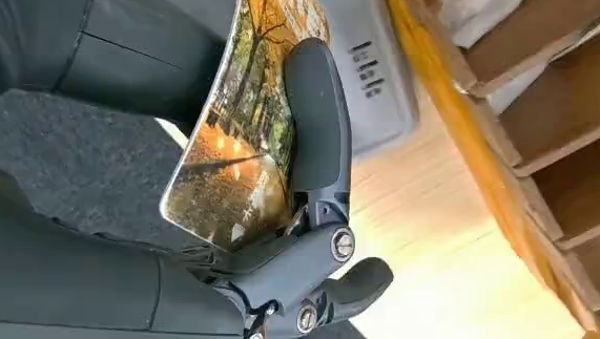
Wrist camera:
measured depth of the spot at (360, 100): 18 centimeters
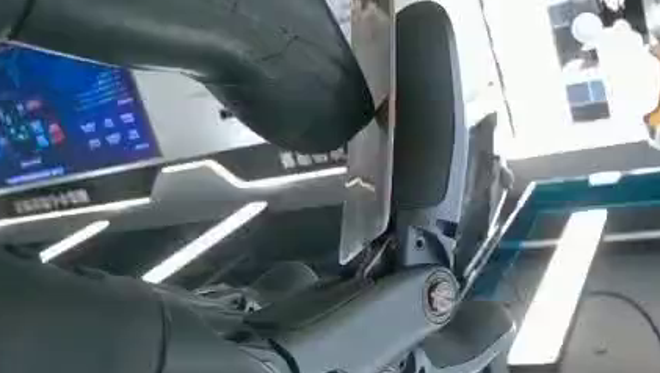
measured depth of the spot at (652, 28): 149 centimeters
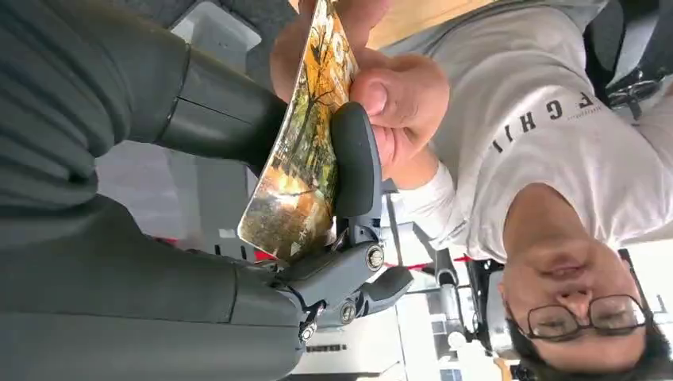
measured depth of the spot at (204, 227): 107 centimeters
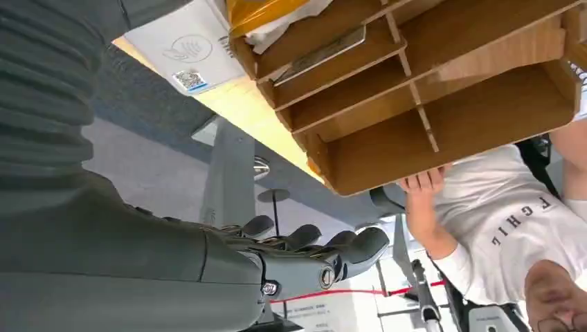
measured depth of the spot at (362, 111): 28 centimeters
